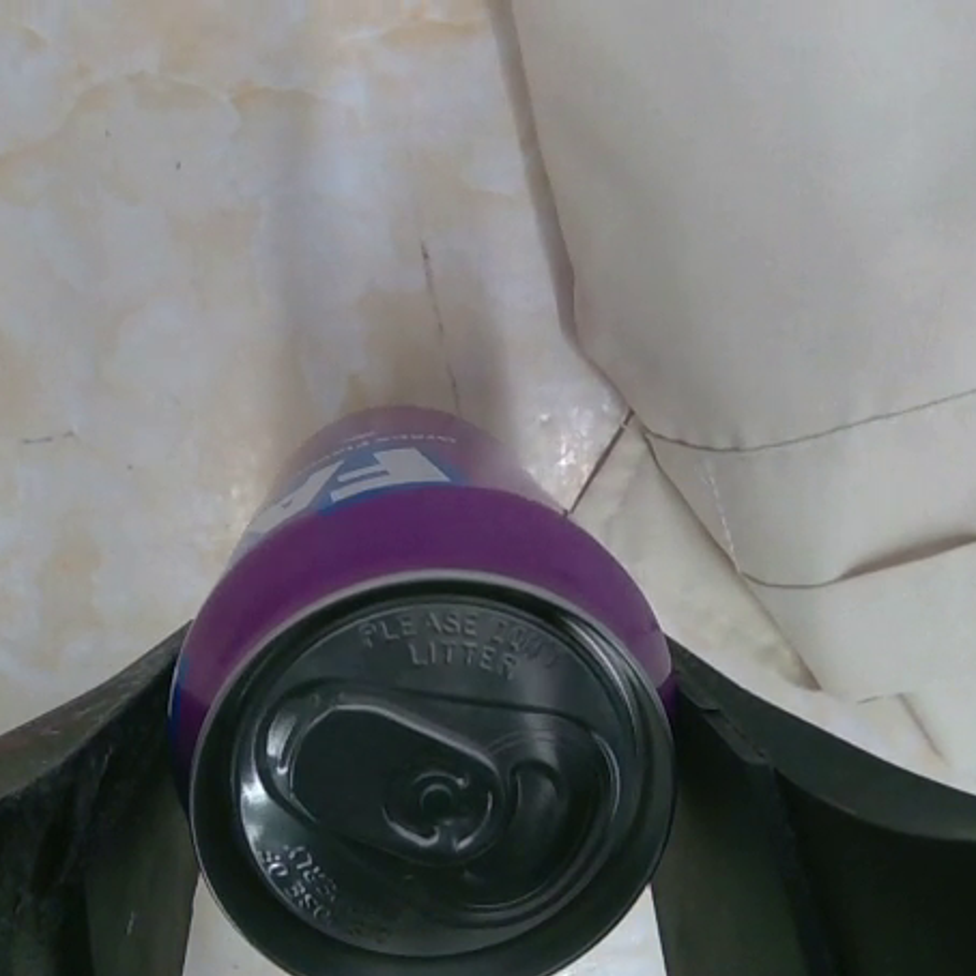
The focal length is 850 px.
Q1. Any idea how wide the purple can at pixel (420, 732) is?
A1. 6.4 centimeters

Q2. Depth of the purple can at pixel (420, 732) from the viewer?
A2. 9.1 centimeters

